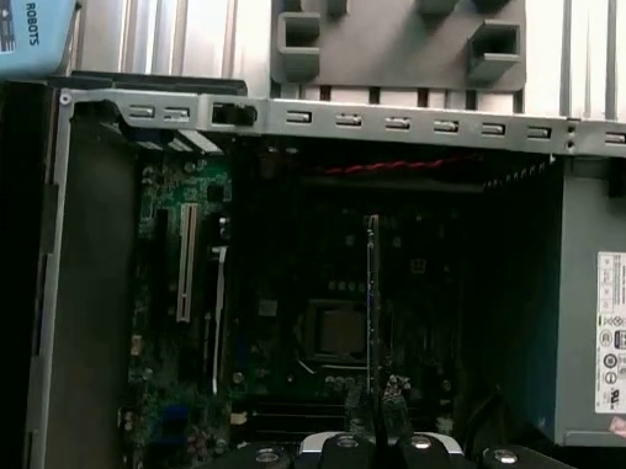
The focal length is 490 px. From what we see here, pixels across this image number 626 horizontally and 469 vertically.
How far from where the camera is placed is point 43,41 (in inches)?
13.76

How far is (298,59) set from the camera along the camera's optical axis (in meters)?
0.35

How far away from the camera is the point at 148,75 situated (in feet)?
0.83

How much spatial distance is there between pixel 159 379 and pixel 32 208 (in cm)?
19.4

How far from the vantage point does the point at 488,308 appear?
332 mm

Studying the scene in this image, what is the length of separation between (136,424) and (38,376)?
0.541ft

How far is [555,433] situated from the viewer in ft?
0.75

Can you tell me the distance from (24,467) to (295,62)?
0.29 metres

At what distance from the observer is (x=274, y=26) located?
38.4cm

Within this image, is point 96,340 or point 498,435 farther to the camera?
point 498,435

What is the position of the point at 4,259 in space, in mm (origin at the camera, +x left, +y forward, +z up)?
(132, 217, -10)

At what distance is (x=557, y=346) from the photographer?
231mm

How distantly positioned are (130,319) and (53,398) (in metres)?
0.14

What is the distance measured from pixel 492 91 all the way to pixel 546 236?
18.0 cm

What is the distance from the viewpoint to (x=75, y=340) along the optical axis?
26.0cm

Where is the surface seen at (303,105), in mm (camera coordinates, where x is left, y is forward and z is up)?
(4, 216, 58)

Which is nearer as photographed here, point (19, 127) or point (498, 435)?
point (19, 127)

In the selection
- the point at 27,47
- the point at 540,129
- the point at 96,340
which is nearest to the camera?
the point at 540,129

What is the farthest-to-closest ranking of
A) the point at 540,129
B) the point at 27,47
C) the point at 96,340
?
the point at 27,47 → the point at 96,340 → the point at 540,129

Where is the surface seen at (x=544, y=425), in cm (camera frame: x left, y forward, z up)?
(-11.6, 24.0, -9.6)

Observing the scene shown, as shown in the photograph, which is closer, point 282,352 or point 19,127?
point 19,127

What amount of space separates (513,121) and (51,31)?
1.052 ft

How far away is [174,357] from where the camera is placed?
37.1cm
